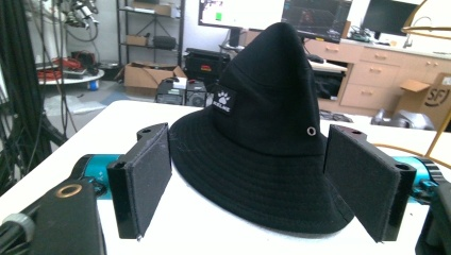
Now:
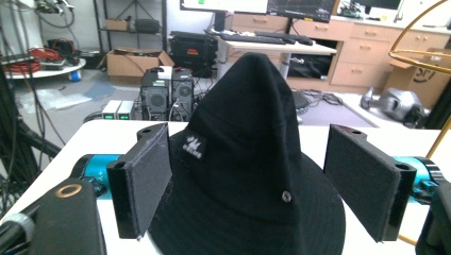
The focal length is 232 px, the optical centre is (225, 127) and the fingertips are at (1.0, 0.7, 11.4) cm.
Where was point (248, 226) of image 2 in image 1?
[274, 164]
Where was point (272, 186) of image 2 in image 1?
[297, 128]
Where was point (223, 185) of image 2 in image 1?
[250, 133]
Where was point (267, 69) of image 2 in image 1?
[293, 35]
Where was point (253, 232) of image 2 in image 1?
[279, 166]
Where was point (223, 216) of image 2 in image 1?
[250, 158]
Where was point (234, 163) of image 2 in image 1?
[260, 113]
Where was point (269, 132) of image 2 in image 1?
[294, 88]
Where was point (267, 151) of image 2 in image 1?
[293, 98]
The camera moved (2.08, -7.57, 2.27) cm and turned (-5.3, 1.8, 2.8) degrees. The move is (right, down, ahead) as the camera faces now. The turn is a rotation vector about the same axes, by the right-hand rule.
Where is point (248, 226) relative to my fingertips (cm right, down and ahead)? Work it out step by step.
Match in image 1: (274, 164)
Lens distortion: small
With the camera's turn undone = (274, 164) rotated by (5.3, -1.8, -2.8) degrees = (267, 140)
Shift in y = 140 - 226 = -86 px
Pixels from centre = 140 - 127 = 13 px
Depth = (focal length * move down - pixels from centre * move ahead) / shift = (232 * (-7.57) - 13 * 2.27) / (-86) = (-1756.24 - 29.51) / (-86) = -1785.75 / (-86) = 20.8 cm
Right of the camera = (x - centre x) * depth / focal length = (248 - 225) * 20.8 / 232 = 2.1 cm
Down from the camera = (y - centre y) * depth / focal length = (226 - 127) * 20.8 / 232 = 8.9 cm
Offset = (right, down, depth) - fingertips = (2.1, 8.9, 20.8) - (1.0, 0.7, 11.4) = (1.1, 8.2, 9.4) cm
Would the fingertips close on that exact spot? no
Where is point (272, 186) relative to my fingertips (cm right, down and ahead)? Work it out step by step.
Match in image 1: (297, 128)
Lens distortion: small
With the camera's turn undone = (297, 128) rotated by (5.3, -1.8, -2.8) degrees = (289, 103)
Shift in y = 103 - 186 = -83 px
Pixels from centre = 103 - 127 = -24 px
Depth = (focal length * move down - pixels from centre * move ahead) / shift = (232 * (-7.57) - (-24) * 2.27) / (-83) = (-1756.24 - (-54.48)) / (-83) = -1701.76 / (-83) = 20.5 cm
Right of the camera = (x - centre x) * depth / focal length = (272 - 225) * 20.5 / 232 = 4.2 cm
Down from the camera = (y - centre y) * depth / focal length = (186 - 127) * 20.5 / 232 = 5.2 cm
Offset = (right, down, depth) - fingertips = (4.2, 5.2, 20.5) - (1.0, 0.7, 11.4) = (3.2, 4.5, 9.1) cm
Would the fingertips close on that exact spot? no
